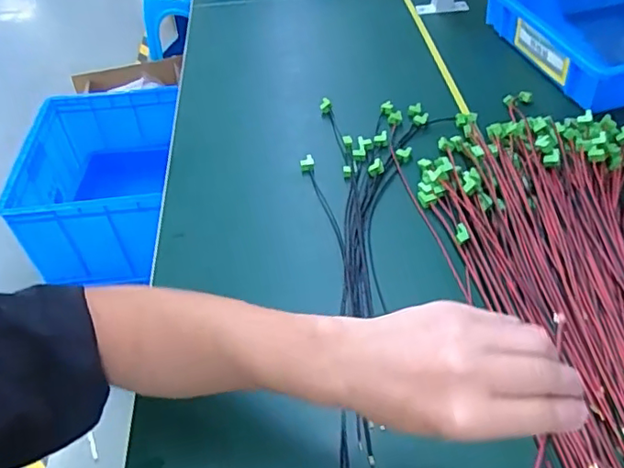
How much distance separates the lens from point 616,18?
0.920 metres

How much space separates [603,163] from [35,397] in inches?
23.30

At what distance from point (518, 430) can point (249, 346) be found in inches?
6.75

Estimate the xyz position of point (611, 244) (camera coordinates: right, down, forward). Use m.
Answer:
(0.294, 0.009, 0.548)

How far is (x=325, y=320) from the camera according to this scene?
38.2 centimetres

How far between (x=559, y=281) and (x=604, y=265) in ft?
0.160

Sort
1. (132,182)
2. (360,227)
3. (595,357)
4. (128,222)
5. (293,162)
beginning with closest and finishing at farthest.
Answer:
(595,357)
(360,227)
(293,162)
(128,222)
(132,182)

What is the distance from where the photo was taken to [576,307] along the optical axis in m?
0.506

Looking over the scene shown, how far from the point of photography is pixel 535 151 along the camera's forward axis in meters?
0.625

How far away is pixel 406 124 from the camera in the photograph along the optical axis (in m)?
0.730

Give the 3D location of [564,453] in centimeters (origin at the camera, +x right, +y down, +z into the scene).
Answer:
(18.7, 16.1, 42.7)

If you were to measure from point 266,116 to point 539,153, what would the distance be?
1.143ft

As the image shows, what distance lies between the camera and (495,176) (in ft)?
2.027

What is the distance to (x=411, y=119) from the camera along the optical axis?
73.3cm

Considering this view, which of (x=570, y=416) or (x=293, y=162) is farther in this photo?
(x=293, y=162)

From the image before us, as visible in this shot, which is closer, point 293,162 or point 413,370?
point 413,370

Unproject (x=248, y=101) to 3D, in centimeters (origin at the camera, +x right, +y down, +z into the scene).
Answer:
(-9.1, -19.1, 78.5)

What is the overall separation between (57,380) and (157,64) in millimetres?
1299

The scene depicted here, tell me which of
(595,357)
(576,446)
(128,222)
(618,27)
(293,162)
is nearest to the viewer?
(576,446)

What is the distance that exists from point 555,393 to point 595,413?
0.499 ft

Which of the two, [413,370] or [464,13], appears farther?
[464,13]

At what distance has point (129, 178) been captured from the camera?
4.488 feet

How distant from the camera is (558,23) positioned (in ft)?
2.963
